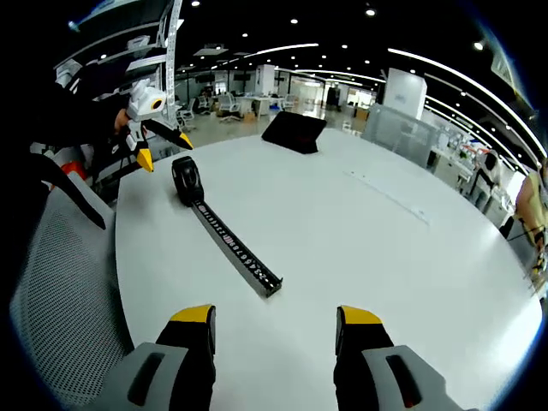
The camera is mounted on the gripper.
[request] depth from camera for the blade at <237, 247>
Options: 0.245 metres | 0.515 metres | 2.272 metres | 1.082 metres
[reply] 0.245 metres
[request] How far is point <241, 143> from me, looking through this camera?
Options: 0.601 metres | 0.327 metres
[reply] 0.601 metres
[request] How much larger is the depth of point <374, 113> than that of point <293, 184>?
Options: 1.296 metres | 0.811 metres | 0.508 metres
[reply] 0.508 metres
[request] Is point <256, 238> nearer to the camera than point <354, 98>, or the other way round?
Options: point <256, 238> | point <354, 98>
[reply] point <256, 238>
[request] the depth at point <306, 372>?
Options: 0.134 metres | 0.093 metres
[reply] 0.134 metres
